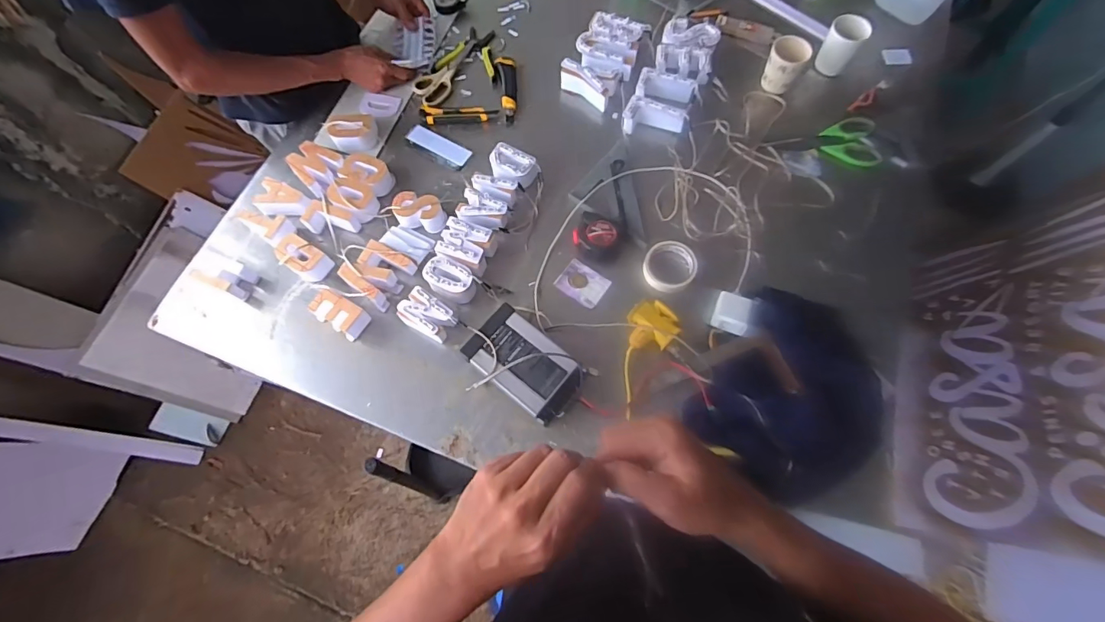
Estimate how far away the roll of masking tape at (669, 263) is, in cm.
83.6
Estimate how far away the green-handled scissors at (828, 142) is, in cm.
94.1
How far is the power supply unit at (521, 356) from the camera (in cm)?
76.3
